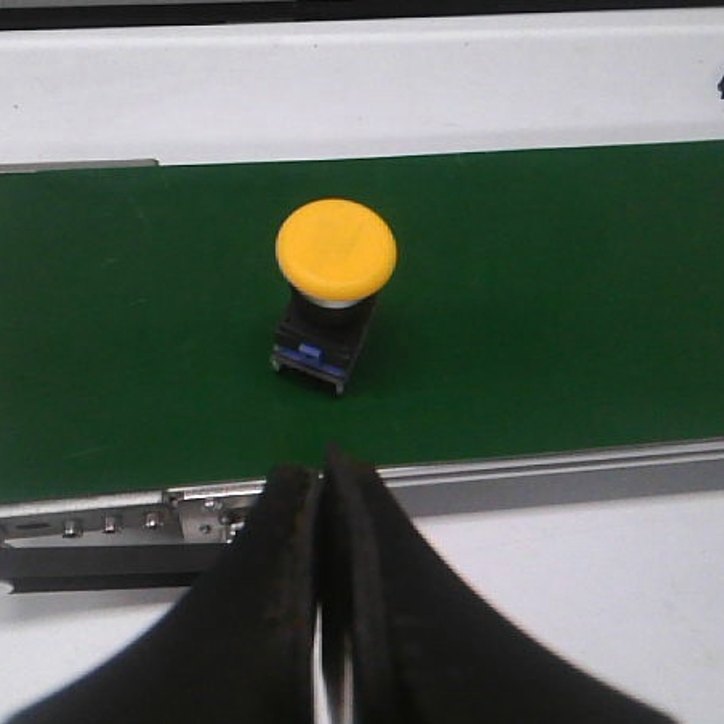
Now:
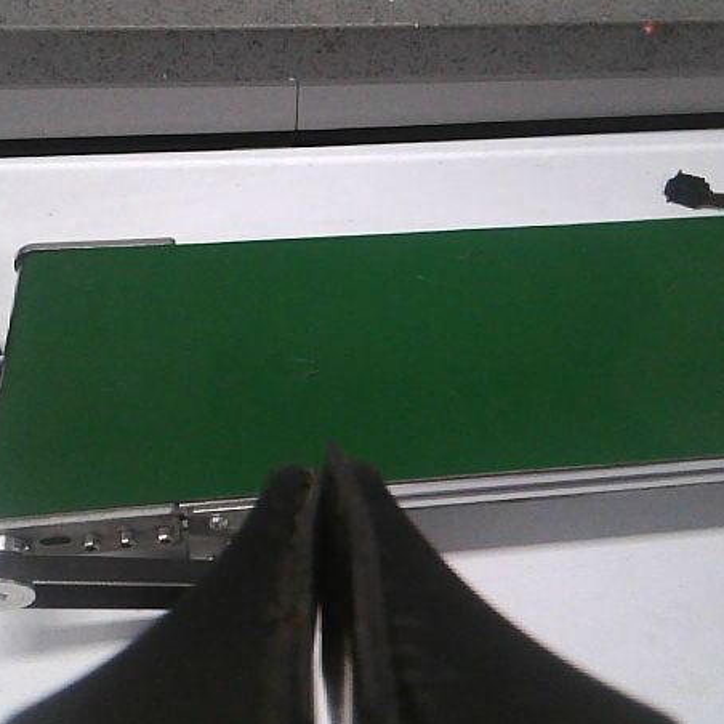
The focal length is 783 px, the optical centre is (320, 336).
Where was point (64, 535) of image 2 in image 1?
[42, 522]
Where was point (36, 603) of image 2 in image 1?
[15, 590]
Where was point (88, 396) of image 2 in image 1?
[63, 358]
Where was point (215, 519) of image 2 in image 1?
[208, 504]
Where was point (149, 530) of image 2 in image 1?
[136, 516]
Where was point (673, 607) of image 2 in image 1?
[693, 576]
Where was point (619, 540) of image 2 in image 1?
[640, 501]
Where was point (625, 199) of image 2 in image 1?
[673, 93]
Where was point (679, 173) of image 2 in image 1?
out of view
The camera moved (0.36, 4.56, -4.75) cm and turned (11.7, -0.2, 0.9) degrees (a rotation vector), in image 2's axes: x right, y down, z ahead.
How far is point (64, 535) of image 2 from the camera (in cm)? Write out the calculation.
In image 1: (42, 522)
Lens distortion: small
With the camera's turn undone = (42, 522) rotated by (-11.7, 0.2, -0.9) degrees = (29, 707)
Parallax in y = 707 − 535 = 172 px
Pixels from centre = 707 − 336 = 371 px
Depth = (focal length × move down − pixels from centre × move ahead) ÷ parallax = (783 × 4.56 − 371 × (-4.75)) ÷ 172 = (3570.48 − (-1762.25)) ÷ 172 = 5332.73 ÷ 172 = 31.0 cm
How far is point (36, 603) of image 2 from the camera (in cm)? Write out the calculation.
In image 1: (15, 590)
Lens distortion: small
With the camera's turn undone = (15, 590) rotated by (-11.7, 0.2, -0.9) degrees = (-5, 787)
Parallax in y = 787 − 603 = 184 px
Pixels from centre = 787 − 336 = 451 px
Depth = (focal length × move down − pixels from centre × move ahead) ÷ parallax = (783 × 4.56 − 451 × (-4.75)) ÷ 184 = (3570.48 − (-2142.25)) ÷ 184 = 5712.73 ÷ 184 = 31.0 cm
